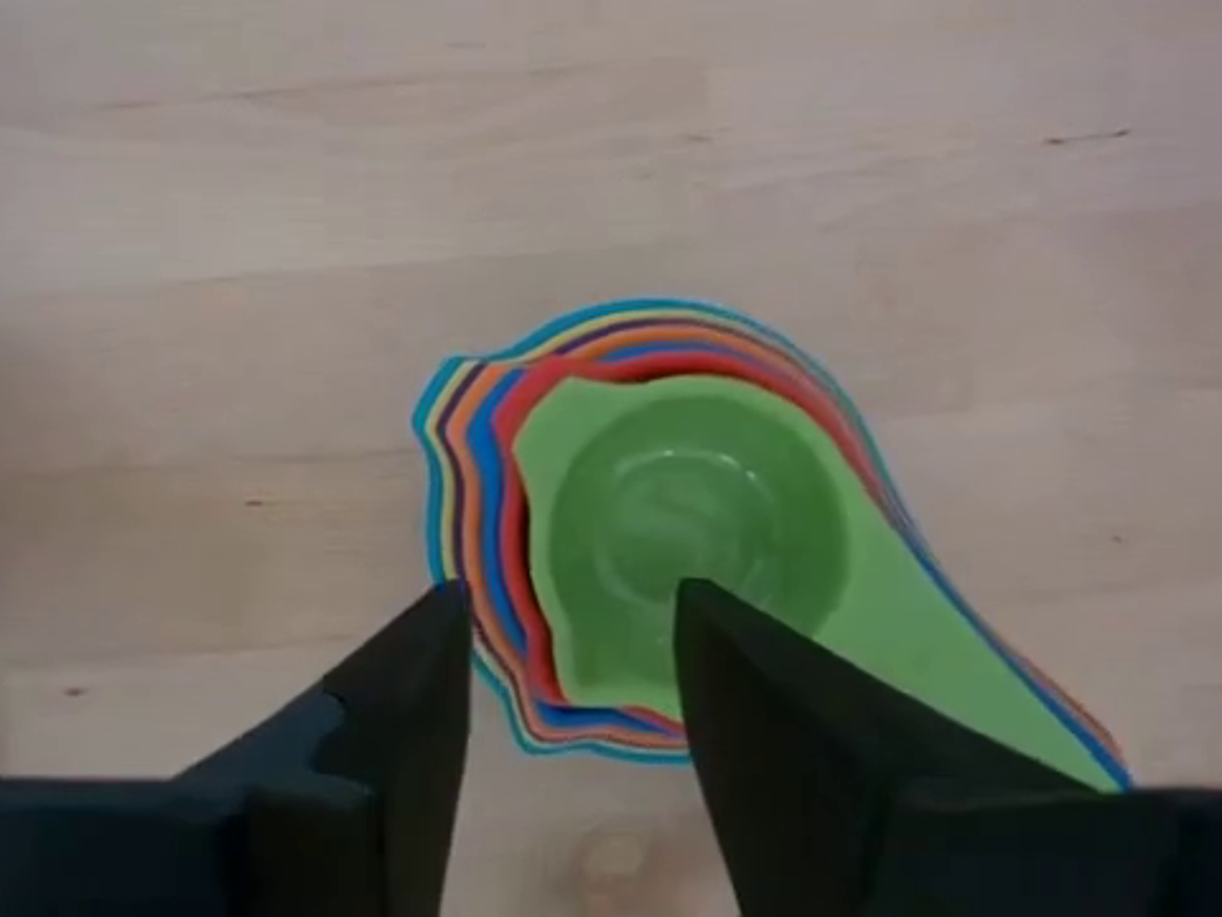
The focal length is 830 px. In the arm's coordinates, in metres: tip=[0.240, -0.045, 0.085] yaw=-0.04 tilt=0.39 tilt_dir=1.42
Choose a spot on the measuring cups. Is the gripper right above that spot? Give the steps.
Measuring cups: pixel (693, 551)
Where the gripper would land: (552, 594)
Gap right in the picture ≈ 0.023 m
Gap up in the picture ≈ 0.007 m
Picture right, in the arm's axes = (cos(yaw), sin(yaw)) = (cos(-0.04), sin(-0.04)) = (0.999, -0.040)
Picture up, in the arm's axes = (-sin(yaw), cos(yaw)) = (0.040, 0.999)
Move = gap right * picture right + gap up * picture up = 0.023 * (0.999, -0.040) + 0.007 * (0.040, 0.999) = (0.023, 0.006) m
Target = tip + move = (0.240, -0.045) + (0.023, 0.006) = (0.263, -0.039) m
Length of the move = sqrt(0.023^2 + 0.006^2) = 0.024 m
Lined up (within 0.02 m)? 0.024 >= 0.02, so no
